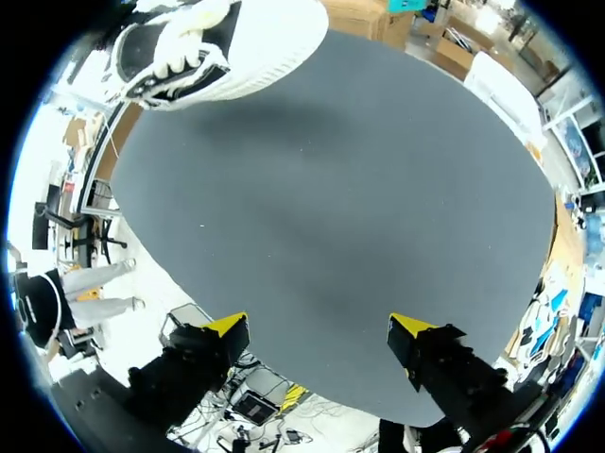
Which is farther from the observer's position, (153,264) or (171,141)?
(153,264)

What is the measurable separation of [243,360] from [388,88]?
4.303ft

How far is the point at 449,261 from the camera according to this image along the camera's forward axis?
0.255m

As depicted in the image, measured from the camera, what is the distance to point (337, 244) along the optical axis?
0.276 metres

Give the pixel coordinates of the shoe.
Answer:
(226, 48)

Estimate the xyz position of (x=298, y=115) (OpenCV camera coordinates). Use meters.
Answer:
(-0.028, -0.210, 0.286)

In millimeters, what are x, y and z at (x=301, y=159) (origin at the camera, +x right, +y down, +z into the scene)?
(-21, -124, 284)

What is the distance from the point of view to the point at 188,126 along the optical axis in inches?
12.46

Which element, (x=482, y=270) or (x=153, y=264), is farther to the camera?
(x=153, y=264)

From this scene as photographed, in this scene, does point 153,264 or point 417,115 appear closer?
point 417,115

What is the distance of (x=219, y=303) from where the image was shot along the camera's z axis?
296mm

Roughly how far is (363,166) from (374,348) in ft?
0.912

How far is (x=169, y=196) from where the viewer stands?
12.42 inches

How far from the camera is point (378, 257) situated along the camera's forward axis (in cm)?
26.9

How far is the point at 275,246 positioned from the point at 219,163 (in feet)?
0.595

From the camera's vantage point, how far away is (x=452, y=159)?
0.836 ft

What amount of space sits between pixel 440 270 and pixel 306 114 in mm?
329

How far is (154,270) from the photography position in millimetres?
1182
